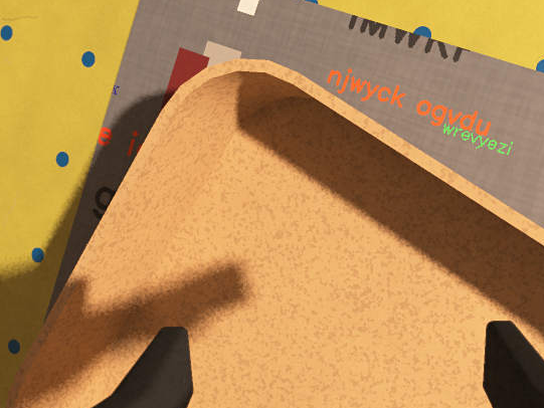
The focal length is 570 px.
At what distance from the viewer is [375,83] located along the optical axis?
260mm

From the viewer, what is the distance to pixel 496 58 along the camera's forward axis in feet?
0.789

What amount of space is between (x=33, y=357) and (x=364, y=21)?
0.685 ft

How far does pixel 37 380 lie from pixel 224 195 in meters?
0.118

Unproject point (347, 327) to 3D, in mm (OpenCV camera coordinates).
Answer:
(36, 58, 265)

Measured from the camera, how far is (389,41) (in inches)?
10.13

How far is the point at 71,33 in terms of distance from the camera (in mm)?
320

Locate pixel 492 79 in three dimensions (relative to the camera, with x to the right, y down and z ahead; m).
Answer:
(0.097, -0.055, 0.241)

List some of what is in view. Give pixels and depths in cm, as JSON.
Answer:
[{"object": "bin", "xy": [349, 294], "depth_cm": 26.4}]

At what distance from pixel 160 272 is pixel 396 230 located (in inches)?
4.93

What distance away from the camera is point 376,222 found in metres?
0.258

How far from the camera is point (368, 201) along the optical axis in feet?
0.851

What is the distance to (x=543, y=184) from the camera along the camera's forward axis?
235 millimetres

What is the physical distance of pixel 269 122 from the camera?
0.276 m

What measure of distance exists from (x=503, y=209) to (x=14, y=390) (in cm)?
21.7
